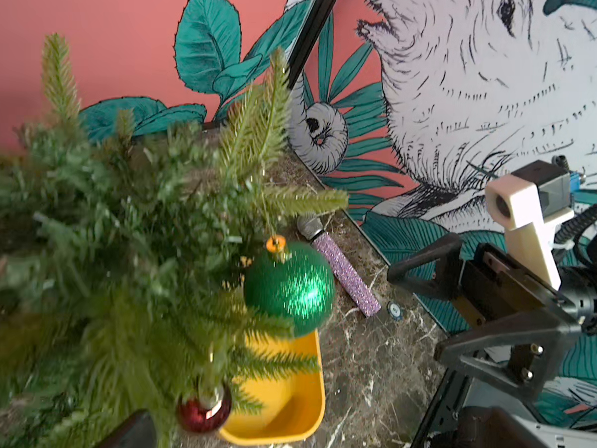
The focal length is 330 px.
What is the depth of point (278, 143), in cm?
24.2
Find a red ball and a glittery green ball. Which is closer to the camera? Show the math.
Red ball: pixel (201, 415), depth: about 16.4 cm
Glittery green ball: pixel (290, 289), depth: about 19.0 cm
Compare the depths: 16.4 < 19.0
Closer: red ball
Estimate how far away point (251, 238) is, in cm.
21.7
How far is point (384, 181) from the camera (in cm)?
80.5
